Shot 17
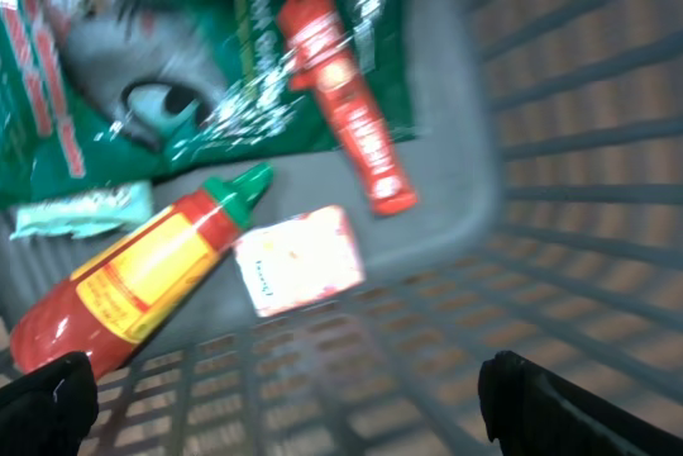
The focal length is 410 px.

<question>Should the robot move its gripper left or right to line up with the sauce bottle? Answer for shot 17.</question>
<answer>left</answer>
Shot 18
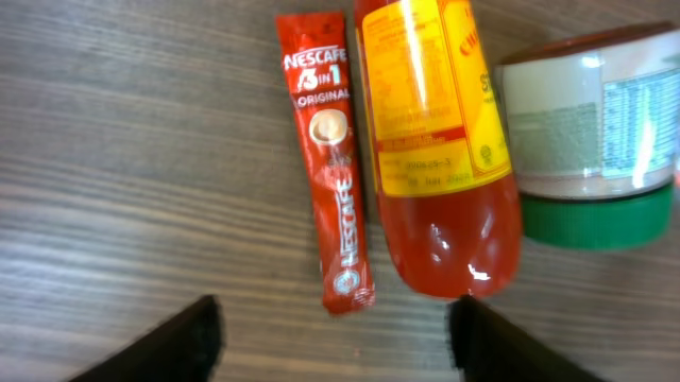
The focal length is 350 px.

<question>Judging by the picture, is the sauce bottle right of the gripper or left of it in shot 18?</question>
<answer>right</answer>
